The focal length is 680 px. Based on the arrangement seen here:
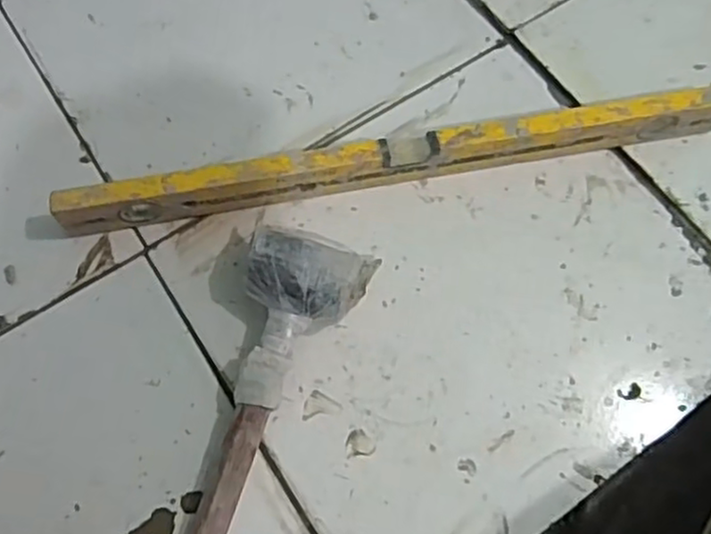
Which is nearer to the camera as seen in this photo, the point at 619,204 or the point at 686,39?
the point at 619,204

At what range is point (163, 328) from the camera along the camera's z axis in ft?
1.805

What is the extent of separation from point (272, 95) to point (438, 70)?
163 mm

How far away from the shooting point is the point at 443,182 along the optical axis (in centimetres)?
61.4

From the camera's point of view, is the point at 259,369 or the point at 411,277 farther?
the point at 411,277

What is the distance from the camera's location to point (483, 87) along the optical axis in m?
0.650

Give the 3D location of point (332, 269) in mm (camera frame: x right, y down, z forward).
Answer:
(-18, 1, 513)

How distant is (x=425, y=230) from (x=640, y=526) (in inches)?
10.57

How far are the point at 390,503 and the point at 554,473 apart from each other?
12.6cm

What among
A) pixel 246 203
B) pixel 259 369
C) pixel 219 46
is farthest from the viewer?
pixel 219 46

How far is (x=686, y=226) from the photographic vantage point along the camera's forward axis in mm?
619

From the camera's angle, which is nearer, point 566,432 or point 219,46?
point 566,432

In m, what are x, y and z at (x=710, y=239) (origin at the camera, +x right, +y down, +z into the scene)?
(0.306, -0.025, 0.615)

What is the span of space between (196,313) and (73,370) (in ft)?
0.344

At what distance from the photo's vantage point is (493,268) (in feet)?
1.932

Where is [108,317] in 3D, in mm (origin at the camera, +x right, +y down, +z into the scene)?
(-203, 41, 550)

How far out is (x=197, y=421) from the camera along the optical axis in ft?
1.726

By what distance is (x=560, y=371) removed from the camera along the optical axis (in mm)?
564

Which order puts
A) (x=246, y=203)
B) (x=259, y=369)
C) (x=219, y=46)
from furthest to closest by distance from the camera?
1. (x=219, y=46)
2. (x=246, y=203)
3. (x=259, y=369)

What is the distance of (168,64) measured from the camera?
0.632m

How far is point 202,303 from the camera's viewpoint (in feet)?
1.834

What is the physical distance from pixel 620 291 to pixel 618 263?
25 millimetres

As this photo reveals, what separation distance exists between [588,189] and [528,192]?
0.053m
